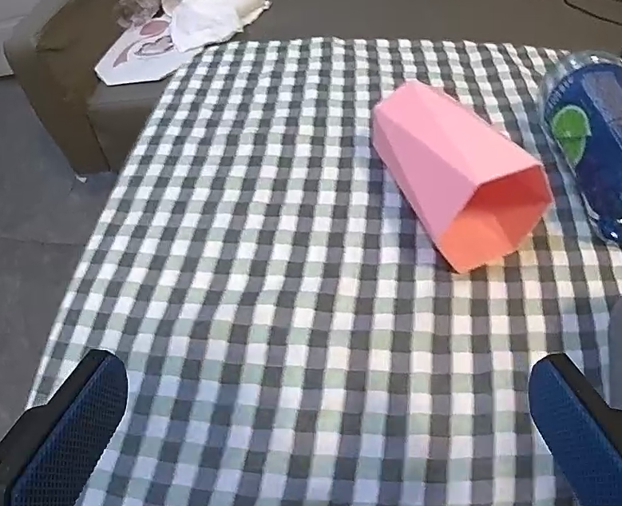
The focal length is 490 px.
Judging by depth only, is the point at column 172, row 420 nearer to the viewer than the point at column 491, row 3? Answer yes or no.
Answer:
Yes.
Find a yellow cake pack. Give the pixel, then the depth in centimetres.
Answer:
I can't find the yellow cake pack in this picture.
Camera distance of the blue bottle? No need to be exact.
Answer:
Depth: 21 centimeters.
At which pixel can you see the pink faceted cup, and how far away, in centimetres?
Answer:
column 461, row 184, 20 centimeters
